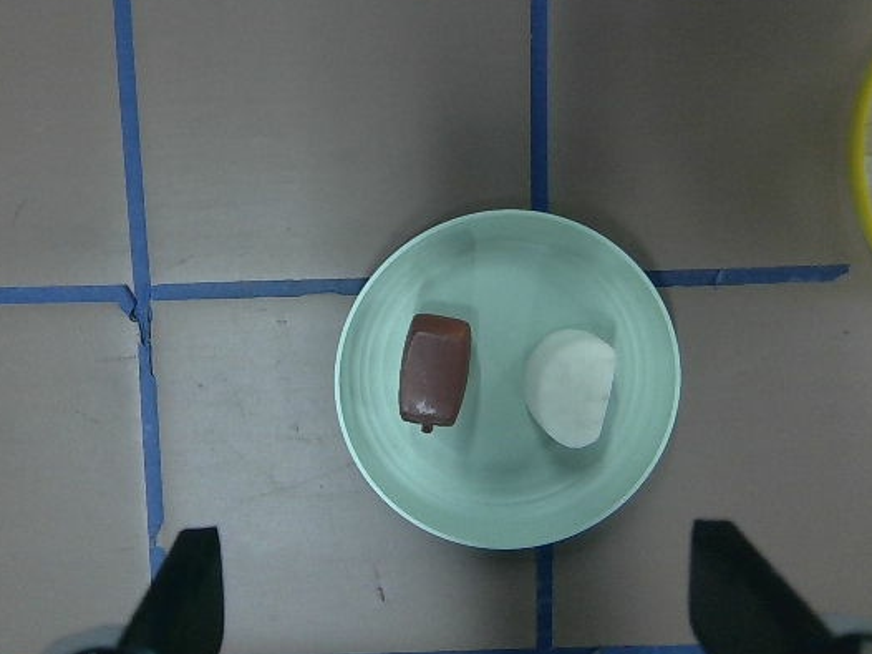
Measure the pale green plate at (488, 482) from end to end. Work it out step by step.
Physical size ≈ 19.7 cm
Endpoints: (335, 380), (678, 380)
Apparent size = 678 - 335 = 343 px
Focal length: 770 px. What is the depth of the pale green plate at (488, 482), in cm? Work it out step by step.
Depth = focal length * physical size / apparent size = 770 * 19.7 / 343 = 44.2 cm
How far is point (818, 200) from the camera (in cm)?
46.0
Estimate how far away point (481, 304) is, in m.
0.46
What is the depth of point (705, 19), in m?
0.45
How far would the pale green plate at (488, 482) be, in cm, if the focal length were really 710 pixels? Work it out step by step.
Depth = focal length * physical size / apparent size = 710 * 19.7 / 343 = 40.8 cm
